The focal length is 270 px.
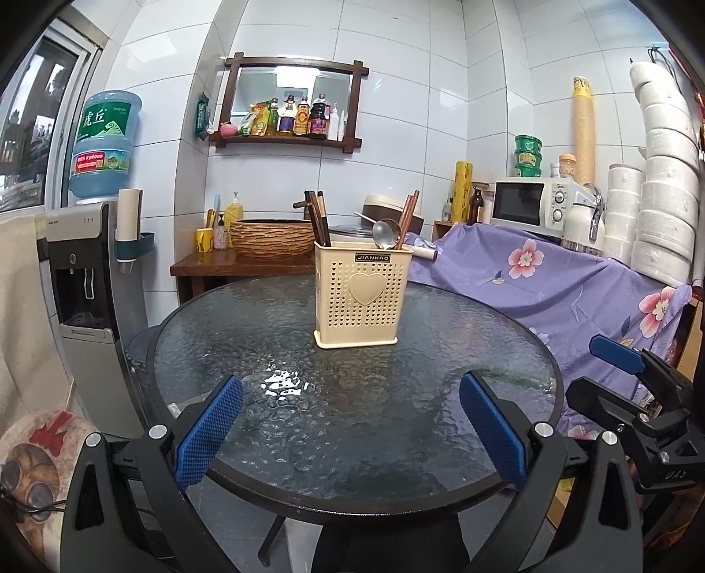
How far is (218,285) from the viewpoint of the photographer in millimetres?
986

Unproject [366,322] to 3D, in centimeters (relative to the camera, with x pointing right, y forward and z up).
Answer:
(2.2, 42.2, -3.9)

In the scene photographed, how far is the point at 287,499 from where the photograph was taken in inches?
6.47

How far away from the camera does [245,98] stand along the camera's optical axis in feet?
3.474

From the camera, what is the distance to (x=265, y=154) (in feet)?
3.912

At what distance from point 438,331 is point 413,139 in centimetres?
128.3

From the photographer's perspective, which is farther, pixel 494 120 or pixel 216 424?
pixel 494 120

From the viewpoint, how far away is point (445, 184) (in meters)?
1.465

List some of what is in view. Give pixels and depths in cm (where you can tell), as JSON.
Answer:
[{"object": "cream holder", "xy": [361, 295], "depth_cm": 40.2}, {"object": "metal ladle", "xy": [384, 233], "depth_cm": 42.8}, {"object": "round glass bench", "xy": [273, 441]}, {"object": "water dispenser", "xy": [84, 273]}]

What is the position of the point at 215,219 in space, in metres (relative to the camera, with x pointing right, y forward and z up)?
(-0.677, 1.177, 0.386)

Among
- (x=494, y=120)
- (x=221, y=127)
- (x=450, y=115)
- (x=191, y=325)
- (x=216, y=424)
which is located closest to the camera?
(x=216, y=424)

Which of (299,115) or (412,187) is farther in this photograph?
(412,187)

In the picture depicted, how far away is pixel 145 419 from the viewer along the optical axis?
76.5cm

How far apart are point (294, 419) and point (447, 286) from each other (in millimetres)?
814

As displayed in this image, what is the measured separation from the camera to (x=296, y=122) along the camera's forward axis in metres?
1.105

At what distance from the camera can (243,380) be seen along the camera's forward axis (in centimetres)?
31.7

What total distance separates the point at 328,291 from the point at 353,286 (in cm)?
3.7

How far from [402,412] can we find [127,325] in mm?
996
